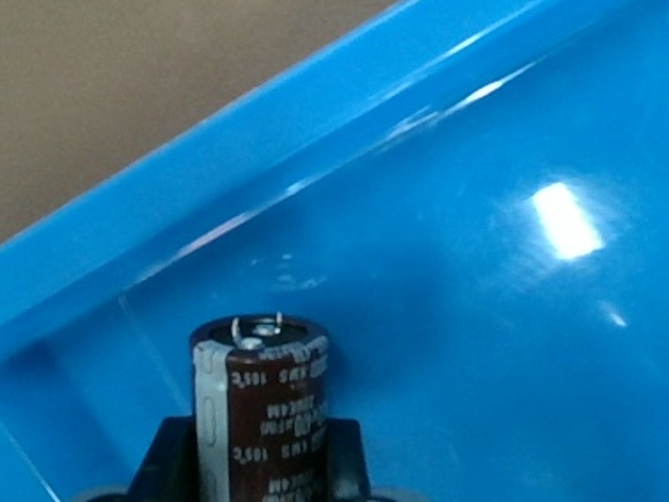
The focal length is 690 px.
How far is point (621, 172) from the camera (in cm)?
15.5
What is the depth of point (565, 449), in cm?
17.3
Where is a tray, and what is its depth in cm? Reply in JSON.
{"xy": [581, 325], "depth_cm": 16.5}
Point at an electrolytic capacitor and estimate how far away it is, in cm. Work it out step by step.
Position in the image: (261, 412)
Endpoints: (196, 439), (323, 439)
Apparent span = 323 - 196 = 127 px
True span ~ 2.7 cm
Distance = focal length * true span / apparent span = 690 * 2.7 / 127 = 14.7 cm
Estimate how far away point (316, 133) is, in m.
0.128
